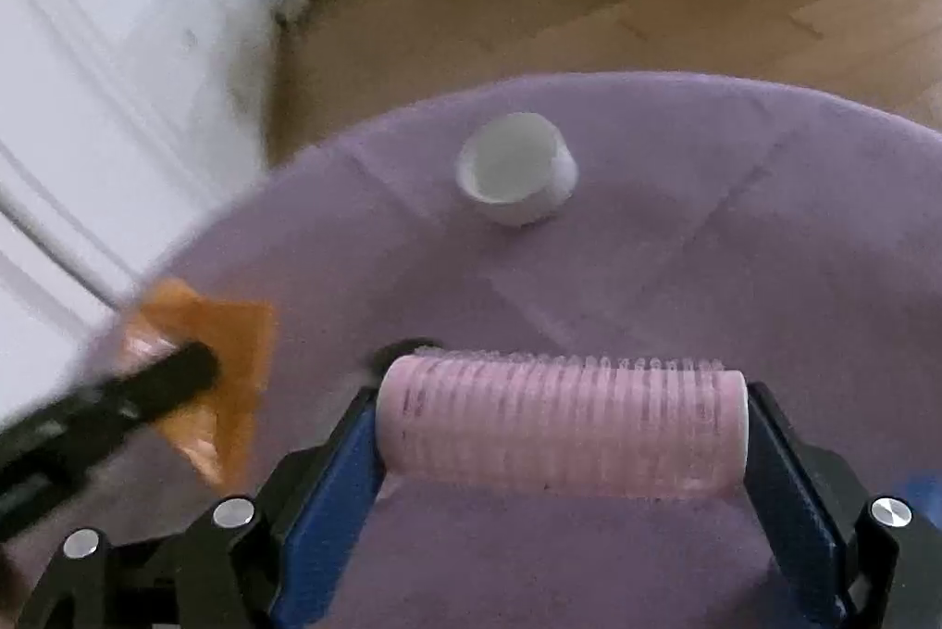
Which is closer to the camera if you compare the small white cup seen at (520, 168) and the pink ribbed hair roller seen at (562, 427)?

the pink ribbed hair roller

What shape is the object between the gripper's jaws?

A cylinder.

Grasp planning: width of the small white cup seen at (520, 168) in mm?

38 mm

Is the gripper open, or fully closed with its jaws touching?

Open, with its jaws around an object.

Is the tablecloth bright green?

No, it's a dusky purple.

